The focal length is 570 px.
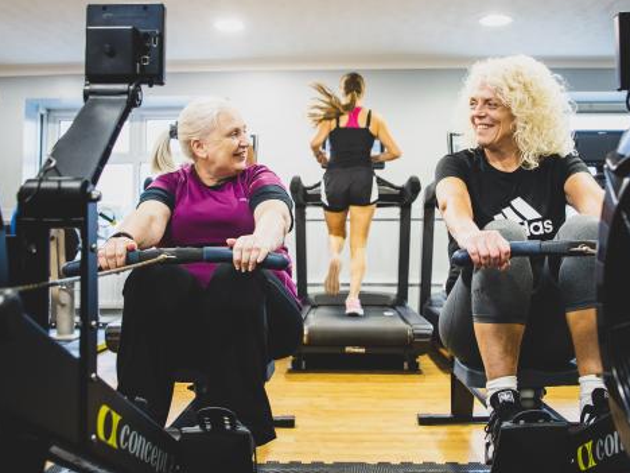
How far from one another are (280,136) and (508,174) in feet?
16.0

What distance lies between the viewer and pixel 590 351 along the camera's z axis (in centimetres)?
160

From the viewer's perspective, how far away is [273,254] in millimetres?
1522

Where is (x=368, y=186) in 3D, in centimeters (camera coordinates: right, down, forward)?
(43, -40, 460)

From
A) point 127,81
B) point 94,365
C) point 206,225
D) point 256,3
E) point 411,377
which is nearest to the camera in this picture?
point 94,365

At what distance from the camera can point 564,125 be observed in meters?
2.02

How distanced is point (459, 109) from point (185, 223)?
3.68ft

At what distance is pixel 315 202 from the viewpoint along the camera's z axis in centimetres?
485

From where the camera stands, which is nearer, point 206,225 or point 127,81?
point 127,81

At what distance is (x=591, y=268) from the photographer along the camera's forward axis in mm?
1576

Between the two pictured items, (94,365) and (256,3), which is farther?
(256,3)

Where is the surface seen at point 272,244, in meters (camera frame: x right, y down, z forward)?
(-0.12, 0.02, 1.65)

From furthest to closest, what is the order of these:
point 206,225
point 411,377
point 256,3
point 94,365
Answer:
point 256,3
point 411,377
point 206,225
point 94,365

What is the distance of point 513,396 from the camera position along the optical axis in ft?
5.19

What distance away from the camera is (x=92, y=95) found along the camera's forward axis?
1480mm

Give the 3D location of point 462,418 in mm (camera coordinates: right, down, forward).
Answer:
(709, 870, 2783)

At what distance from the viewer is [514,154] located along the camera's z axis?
206 cm

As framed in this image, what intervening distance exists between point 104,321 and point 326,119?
3477 mm

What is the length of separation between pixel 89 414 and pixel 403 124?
5987 mm

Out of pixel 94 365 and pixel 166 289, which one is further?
pixel 166 289

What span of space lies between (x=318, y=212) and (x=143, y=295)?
5.13 m

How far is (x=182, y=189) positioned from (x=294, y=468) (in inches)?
43.7

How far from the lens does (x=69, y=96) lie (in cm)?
686
